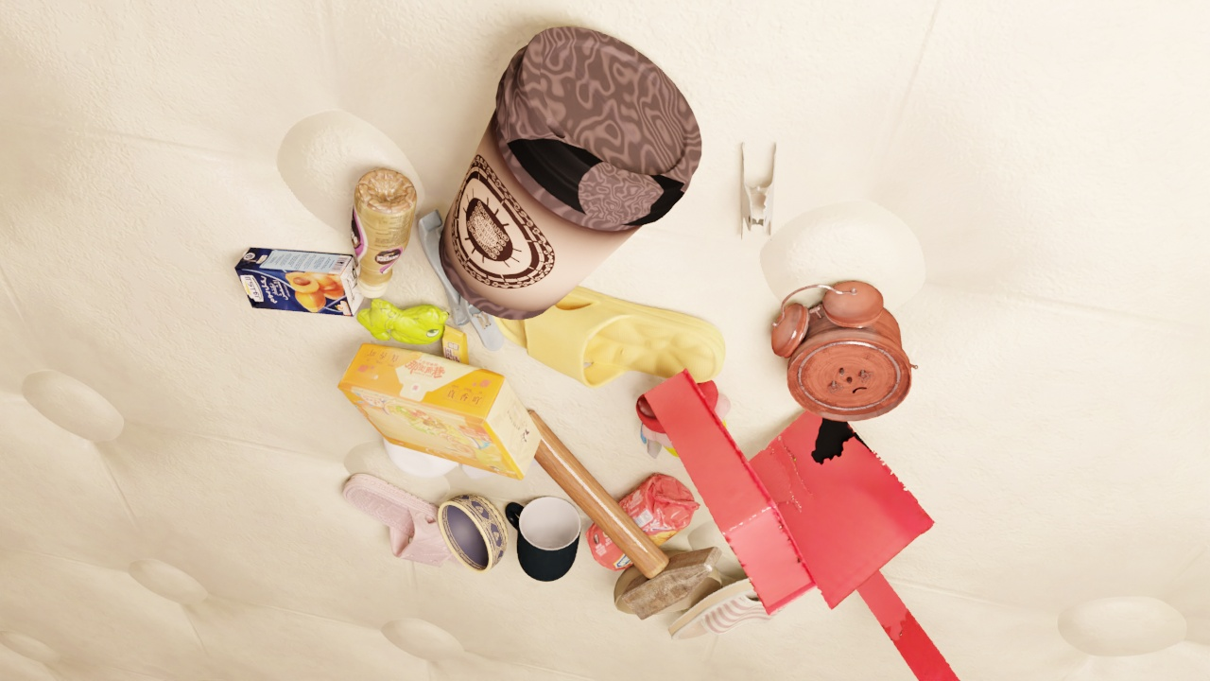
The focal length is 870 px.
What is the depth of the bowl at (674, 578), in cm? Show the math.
Opposite edges: (624, 611), (715, 547)
True span: about 15.5 cm
Apparent span = sqrt((715 - 624)^2 + (611 - 547)^2) = 111 px
Depth = focal length * true span / apparent span = 870 * 15.5 / 111 = 121.5 cm
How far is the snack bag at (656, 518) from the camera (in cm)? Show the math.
Opposite edges: (595, 560), (686, 486)
True span: about 15.3 cm
Apparent span = sqrt((686 - 595)^2 + (560 - 486)^2) = 117 px
Depth = focal length * true span / apparent span = 870 * 15.3 / 117 = 113.8 cm
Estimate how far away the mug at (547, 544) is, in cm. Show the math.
Opposite edges: (543, 496), (543, 582)
True span: about 11.9 cm
Apparent span = 582 - 496 = 86 px
Depth = focal length * true span / apparent span = 870 * 11.9 / 86 = 120.4 cm
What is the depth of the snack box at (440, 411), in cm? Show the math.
Opposite edges: (341, 378), (540, 436)
True span: about 24.1 cm
Apparent span = sqrt((540 - 341)^2 + (436 - 378)^2) = 207 px
Depth = focal length * true span / apparent span = 870 * 24.1 / 207 = 101.3 cm
